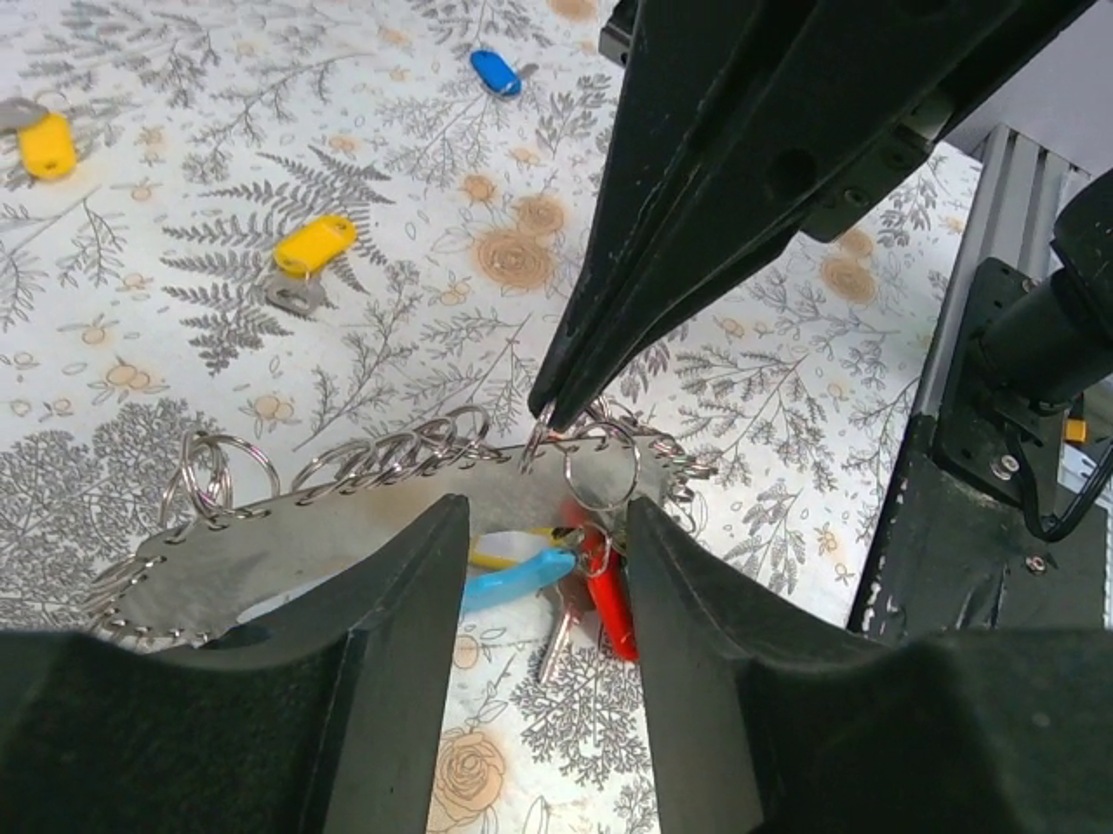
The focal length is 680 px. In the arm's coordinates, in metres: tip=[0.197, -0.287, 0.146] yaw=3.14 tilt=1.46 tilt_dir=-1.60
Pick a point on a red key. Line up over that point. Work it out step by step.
Red key: pixel (609, 591)
Spot straight below the gripper: (463, 661)
Offset right in the picture ~ 0.051 m
Offset up in the picture ~ 0.023 m
Picture right, in the arm's axes = (cos(yaw), sin(yaw)) = (cos(3.14), sin(3.14)) = (-1.000, 0.002)
Picture up, in the arm's axes = (-sin(yaw), cos(yaw)) = (-0.002, -1.000)
Move = offset right * picture right + offset up * picture up = 0.051 * (-1.000, 0.002) + 0.023 * (-0.002, -1.000) = (-0.051, -0.023) m
Goal = tip + move = (0.197, -0.287) + (-0.051, -0.023) = (0.146, -0.310) m
Length of the move = sqrt((-0.051)**2 + (-0.023)**2) = 0.056 m
Lined up to begin with (within 0.02 m)? 0.056 >= 0.02, so no
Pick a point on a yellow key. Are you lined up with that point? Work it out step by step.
Yellow key: pixel (319, 242)
Spot straight below the gripper: (463, 661)
Offset right in the picture ~ -0.088 m
Offset up in the picture ~ 0.194 m
Picture right, in the arm's axes = (cos(yaw), sin(yaw)) = (cos(3.14), sin(3.14)) = (-1.000, 0.002)
Picture up, in the arm's axes = (-sin(yaw), cos(yaw)) = (-0.002, -1.000)
Move = offset right * picture right + offset up * picture up = -0.088 * (-1.000, 0.002) + 0.194 * (-0.002, -1.000) = (0.088, -0.194) m
Goal = tip + move = (0.197, -0.287) + (0.088, -0.194) = (0.285, -0.481) m
Length of the move = sqrt(0.088**2 + (-0.194)**2) = 0.213 m
Lined up (within 0.02 m)? 0.213 >= 0.02, so no
